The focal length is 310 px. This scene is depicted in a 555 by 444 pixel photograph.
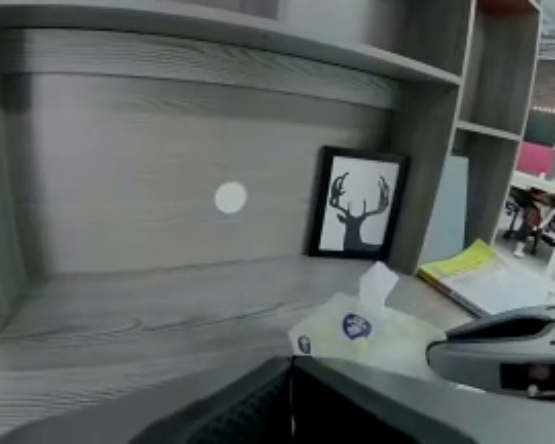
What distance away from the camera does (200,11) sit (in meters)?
0.238

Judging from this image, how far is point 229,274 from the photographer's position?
471 millimetres

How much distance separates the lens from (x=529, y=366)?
0.495 feet

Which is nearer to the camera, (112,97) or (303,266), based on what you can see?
(112,97)

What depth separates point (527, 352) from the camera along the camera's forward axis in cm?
15.5

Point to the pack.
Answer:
[350,321]

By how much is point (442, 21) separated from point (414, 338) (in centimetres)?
47.4

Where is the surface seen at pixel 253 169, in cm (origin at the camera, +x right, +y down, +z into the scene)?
(-3.6, -7.9, 46.3)

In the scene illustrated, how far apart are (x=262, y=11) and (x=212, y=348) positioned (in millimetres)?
376

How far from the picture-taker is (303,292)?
448 millimetres

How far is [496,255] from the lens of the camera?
551mm

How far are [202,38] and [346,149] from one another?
0.916ft

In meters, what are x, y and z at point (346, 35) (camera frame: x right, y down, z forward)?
(0.109, -0.293, 0.433)

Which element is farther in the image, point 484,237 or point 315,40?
point 484,237

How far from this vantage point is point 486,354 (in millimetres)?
173

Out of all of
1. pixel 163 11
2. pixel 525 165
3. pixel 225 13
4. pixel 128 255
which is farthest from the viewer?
pixel 525 165

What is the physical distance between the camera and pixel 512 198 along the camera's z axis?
2.523m

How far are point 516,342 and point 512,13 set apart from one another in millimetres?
686
